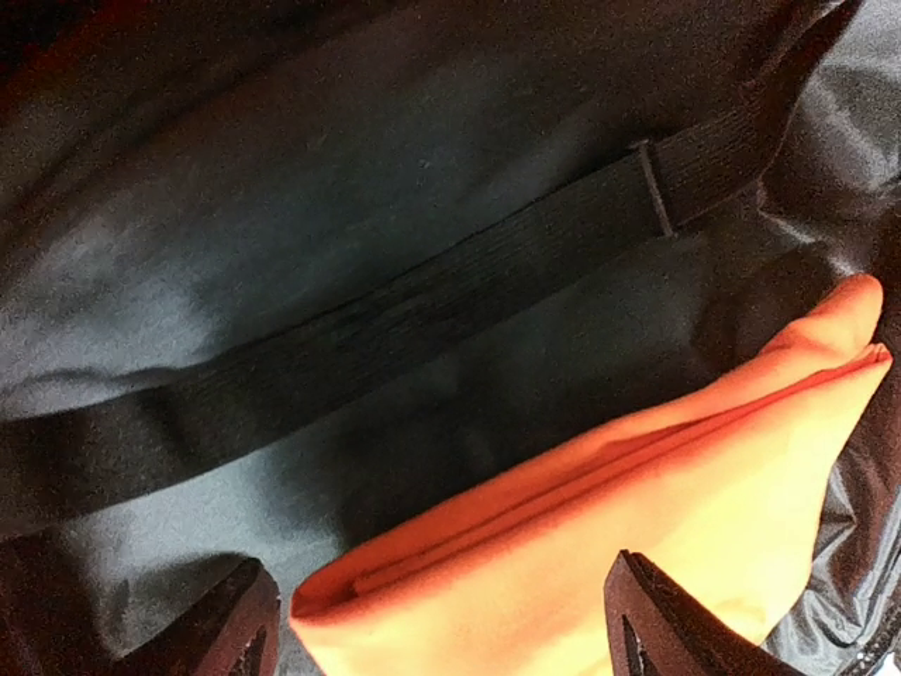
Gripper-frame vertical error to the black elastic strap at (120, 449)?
26 millimeters up
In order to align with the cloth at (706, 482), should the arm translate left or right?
right
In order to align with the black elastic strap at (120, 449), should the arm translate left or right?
left
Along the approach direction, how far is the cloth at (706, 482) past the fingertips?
roughly 25 millimeters
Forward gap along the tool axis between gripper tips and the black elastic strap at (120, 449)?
roughly 8 millimeters
